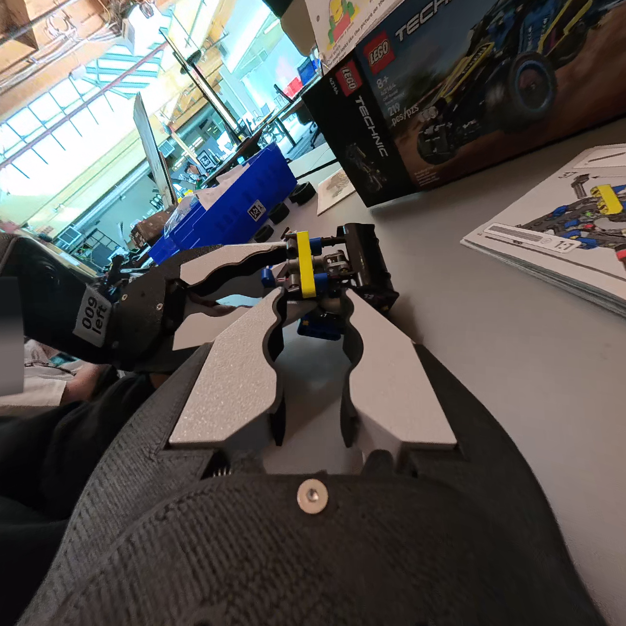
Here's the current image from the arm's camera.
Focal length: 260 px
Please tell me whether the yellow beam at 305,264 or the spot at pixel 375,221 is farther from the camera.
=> spot at pixel 375,221
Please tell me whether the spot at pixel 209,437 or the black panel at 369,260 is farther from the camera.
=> black panel at 369,260
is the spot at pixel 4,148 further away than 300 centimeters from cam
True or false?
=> true
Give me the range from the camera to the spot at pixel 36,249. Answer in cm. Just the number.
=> 14.7
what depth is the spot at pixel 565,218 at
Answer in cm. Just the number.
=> 15.9
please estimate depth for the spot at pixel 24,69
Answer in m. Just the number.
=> 3.445
